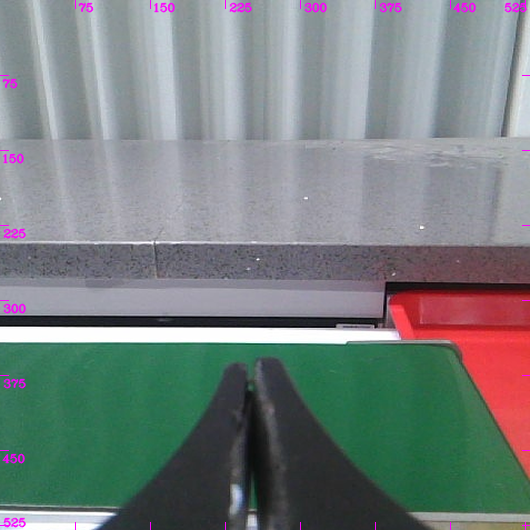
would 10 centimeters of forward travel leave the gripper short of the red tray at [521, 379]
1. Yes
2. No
1.
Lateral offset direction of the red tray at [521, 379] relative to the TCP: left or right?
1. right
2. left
1.
